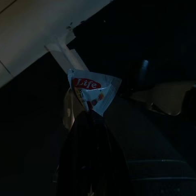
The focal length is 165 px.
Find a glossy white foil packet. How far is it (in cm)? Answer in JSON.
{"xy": [92, 91], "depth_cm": 11.8}
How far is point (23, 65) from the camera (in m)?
0.52
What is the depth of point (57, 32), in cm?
50.0
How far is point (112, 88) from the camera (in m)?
0.13
